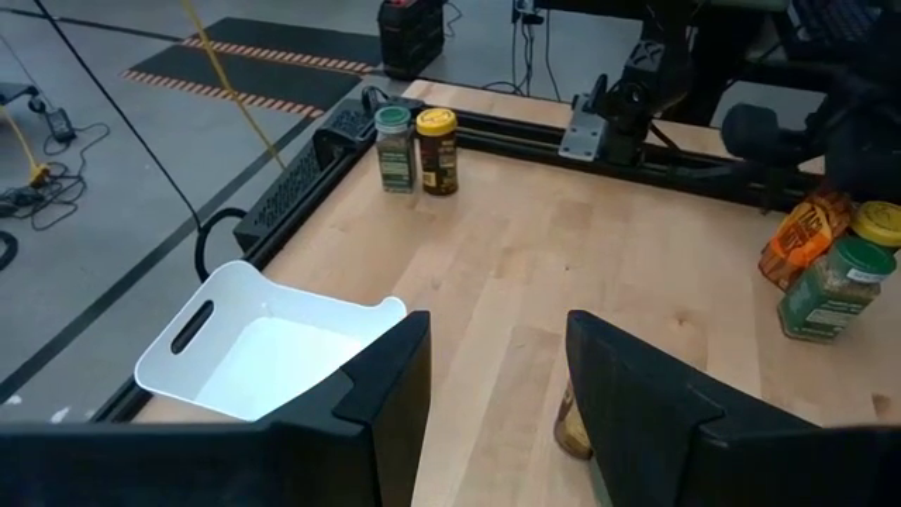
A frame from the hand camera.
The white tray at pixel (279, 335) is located 41 centimetres from the end effector's fingertips.
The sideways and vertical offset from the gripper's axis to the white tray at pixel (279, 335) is 19 centimetres to the left and 18 centimetres down.
